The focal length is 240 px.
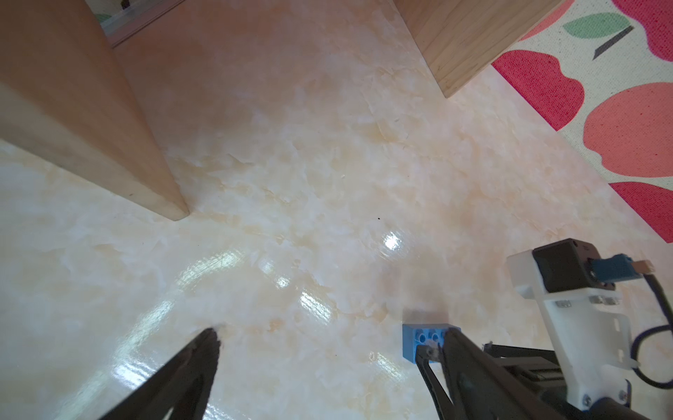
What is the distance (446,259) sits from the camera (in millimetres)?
299

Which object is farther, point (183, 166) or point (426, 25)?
point (426, 25)

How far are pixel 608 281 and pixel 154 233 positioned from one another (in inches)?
12.79

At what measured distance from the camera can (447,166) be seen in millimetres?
332

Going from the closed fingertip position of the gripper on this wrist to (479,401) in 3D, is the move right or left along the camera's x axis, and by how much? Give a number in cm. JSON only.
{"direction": "right", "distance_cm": 4.8}

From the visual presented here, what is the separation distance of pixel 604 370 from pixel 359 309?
0.174 metres

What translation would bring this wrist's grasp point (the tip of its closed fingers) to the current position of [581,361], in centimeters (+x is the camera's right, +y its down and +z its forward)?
(14.1, 3.2, 3.8)

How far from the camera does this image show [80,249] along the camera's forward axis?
19.3cm

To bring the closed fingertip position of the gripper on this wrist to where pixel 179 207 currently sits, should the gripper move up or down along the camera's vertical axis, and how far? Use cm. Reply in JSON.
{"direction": "up", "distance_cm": 4.9}

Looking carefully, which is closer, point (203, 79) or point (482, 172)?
point (203, 79)

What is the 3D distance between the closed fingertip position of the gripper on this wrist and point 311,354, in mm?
160

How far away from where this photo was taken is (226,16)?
276mm

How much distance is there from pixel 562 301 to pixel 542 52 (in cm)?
44.0

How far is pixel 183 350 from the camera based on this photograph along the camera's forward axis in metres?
0.078

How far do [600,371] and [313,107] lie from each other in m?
0.306

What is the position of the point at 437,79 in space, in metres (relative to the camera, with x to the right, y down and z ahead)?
(0.160, -0.179, 0.359)

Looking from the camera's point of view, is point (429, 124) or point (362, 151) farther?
point (429, 124)

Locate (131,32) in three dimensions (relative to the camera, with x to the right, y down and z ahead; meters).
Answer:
(-0.207, -0.168, 0.242)

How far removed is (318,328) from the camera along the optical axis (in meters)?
0.236

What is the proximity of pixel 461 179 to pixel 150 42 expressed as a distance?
1.321 feet

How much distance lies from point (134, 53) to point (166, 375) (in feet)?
0.973

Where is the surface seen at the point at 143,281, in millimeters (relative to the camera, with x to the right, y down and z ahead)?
(-162, 61, 202)

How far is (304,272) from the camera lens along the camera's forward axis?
243 mm

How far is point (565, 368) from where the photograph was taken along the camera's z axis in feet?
0.446

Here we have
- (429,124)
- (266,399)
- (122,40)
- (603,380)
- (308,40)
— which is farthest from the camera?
(429,124)

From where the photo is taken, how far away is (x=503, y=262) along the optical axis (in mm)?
326

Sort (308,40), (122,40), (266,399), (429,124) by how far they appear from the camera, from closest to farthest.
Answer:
(266,399), (122,40), (308,40), (429,124)
